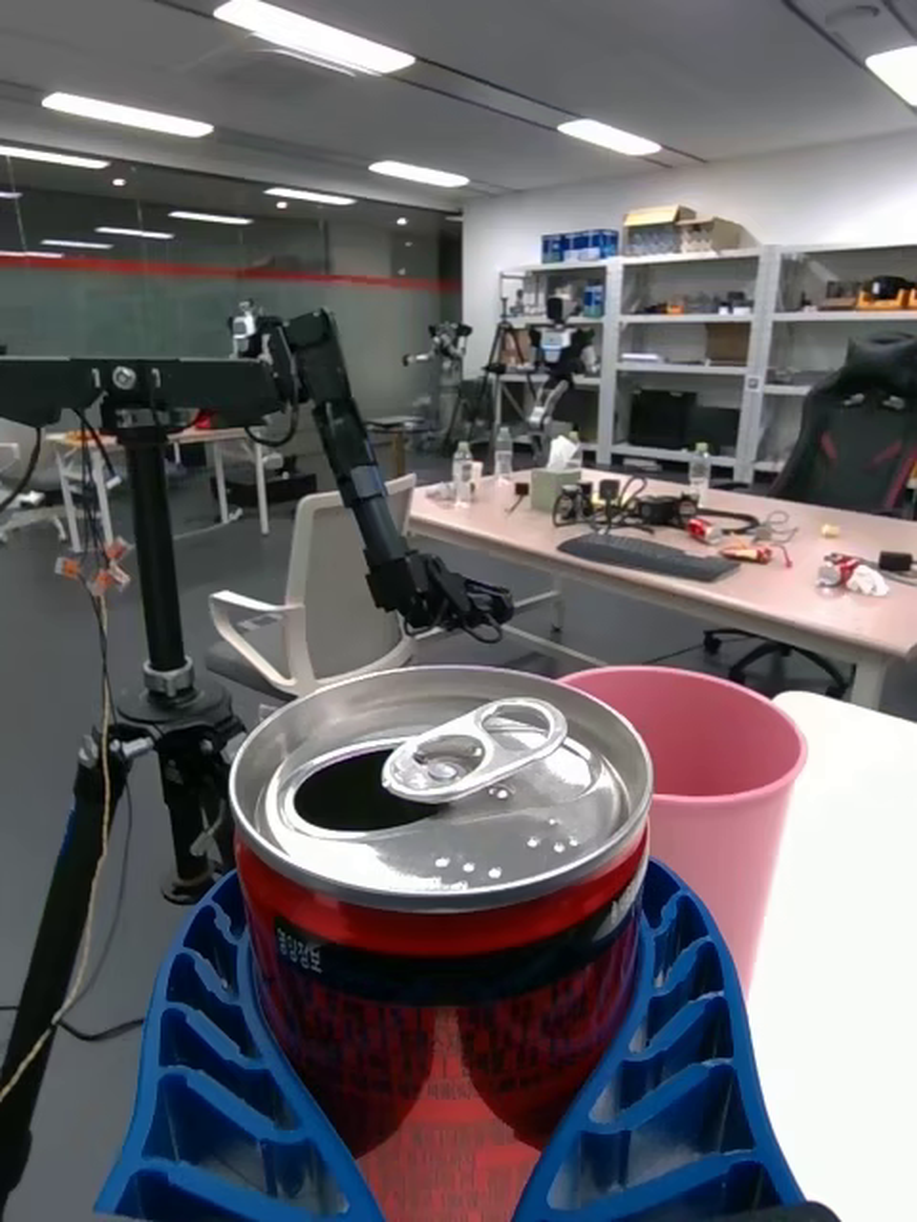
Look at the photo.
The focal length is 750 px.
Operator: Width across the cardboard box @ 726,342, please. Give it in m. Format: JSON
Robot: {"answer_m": 0.352}
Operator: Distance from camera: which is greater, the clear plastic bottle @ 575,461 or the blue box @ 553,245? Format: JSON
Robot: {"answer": "blue box"}
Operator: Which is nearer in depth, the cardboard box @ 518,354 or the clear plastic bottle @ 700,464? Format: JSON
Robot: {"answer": "clear plastic bottle"}
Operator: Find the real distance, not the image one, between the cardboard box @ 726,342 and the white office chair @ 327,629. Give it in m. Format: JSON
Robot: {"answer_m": 6.139}
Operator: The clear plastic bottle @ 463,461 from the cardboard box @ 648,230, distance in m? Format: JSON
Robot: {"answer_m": 5.646}
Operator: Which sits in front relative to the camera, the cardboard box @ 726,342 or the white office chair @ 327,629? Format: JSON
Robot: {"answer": "white office chair"}
